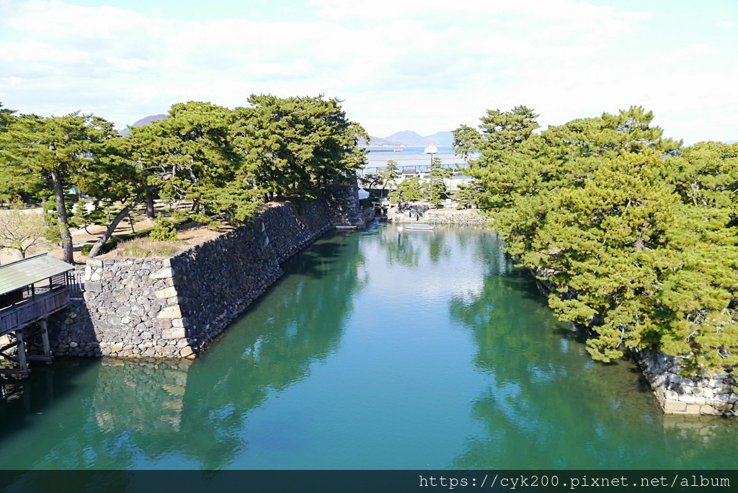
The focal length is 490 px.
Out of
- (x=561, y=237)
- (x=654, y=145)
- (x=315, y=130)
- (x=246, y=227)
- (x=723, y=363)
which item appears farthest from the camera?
(x=315, y=130)

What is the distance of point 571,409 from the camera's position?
62.8 feet

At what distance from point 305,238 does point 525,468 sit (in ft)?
116

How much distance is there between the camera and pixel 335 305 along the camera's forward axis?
106 ft

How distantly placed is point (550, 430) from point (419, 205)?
165 ft

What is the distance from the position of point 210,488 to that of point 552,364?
15.7 metres

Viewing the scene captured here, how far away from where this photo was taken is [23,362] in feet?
68.7

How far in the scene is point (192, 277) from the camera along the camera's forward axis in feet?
82.4

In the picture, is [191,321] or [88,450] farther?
[191,321]

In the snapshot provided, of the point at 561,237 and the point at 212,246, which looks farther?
the point at 212,246

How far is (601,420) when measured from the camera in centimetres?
1827

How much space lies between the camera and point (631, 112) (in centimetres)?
2589

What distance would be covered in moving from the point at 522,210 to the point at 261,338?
1546 cm

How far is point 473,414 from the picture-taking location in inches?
747

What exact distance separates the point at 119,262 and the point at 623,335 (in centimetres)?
2176

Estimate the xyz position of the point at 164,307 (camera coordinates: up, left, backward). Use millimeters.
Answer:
(-2820, 9461, -22844)

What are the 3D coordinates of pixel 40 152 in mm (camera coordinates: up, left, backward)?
(4310, 15045, -22609)

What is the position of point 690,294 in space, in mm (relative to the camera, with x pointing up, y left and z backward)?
(-1488, -9971, -15320)

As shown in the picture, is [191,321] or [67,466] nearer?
[67,466]

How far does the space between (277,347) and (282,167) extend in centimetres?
2217

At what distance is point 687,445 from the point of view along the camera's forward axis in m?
16.6

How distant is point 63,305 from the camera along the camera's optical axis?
22422 millimetres

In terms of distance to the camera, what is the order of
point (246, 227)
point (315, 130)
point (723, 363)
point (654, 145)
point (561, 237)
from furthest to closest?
1. point (315, 130)
2. point (246, 227)
3. point (654, 145)
4. point (561, 237)
5. point (723, 363)
